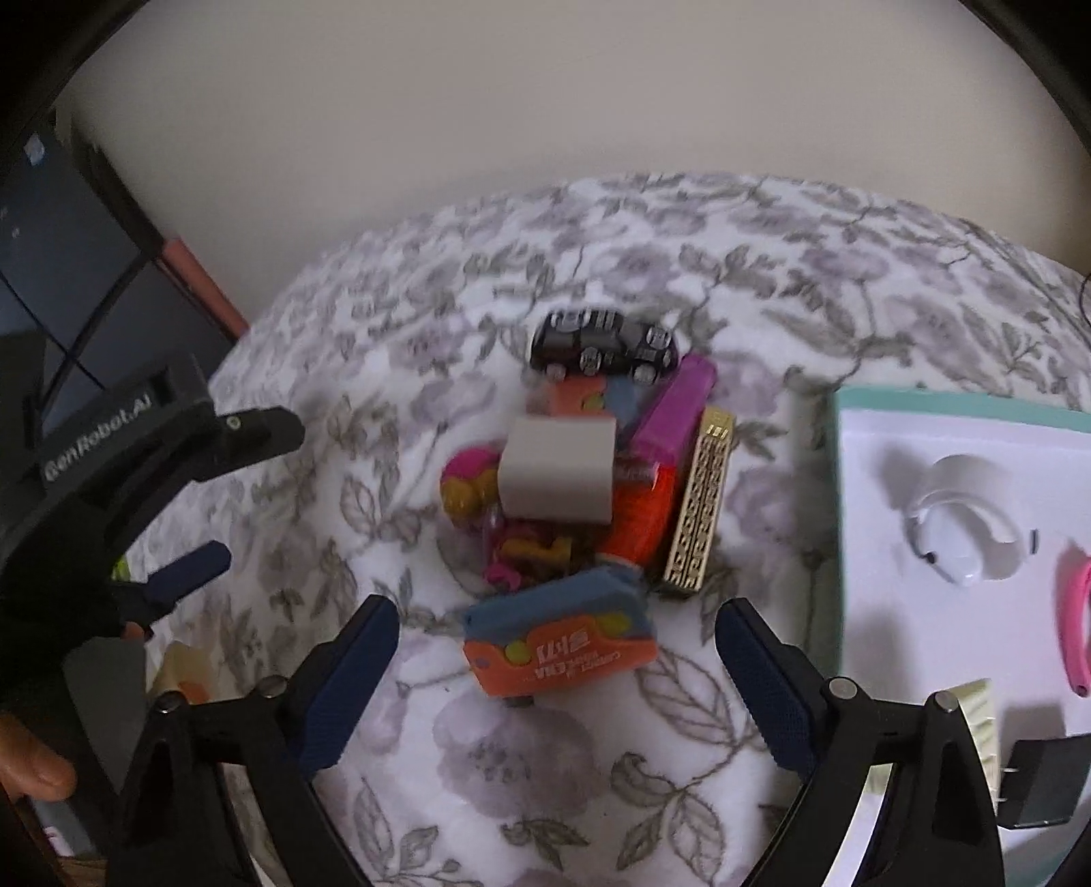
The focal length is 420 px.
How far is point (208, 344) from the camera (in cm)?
109.4
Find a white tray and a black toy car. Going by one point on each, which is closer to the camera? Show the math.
White tray: pixel (880, 432), depth ≈ 15.1 cm
Black toy car: pixel (585, 340), depth ≈ 18.9 cm
Compare the depths: 15.1 < 18.9
Answer: white tray
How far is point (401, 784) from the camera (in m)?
0.151
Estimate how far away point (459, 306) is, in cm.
32.2
